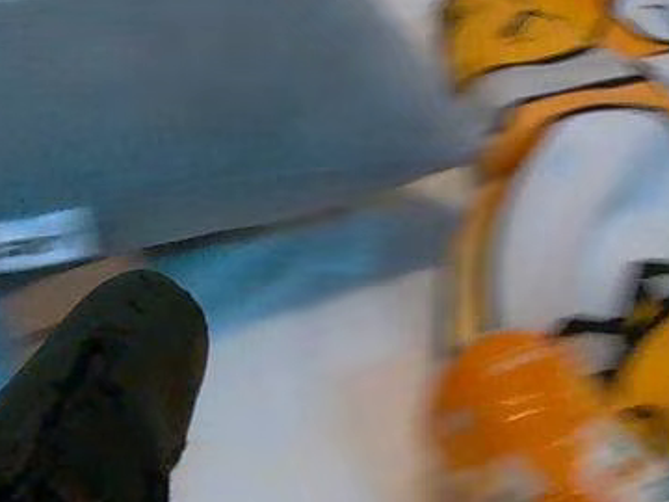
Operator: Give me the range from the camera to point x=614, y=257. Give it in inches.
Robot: roughly 9.6 in
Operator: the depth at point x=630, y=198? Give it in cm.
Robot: roughly 25.5 cm
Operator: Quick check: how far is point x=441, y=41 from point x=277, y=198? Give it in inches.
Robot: roughly 8.2 in
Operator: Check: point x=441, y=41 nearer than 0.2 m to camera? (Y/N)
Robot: N
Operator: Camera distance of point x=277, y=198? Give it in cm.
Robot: roughly 26.8 cm
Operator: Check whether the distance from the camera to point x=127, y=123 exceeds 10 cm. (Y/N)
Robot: Y
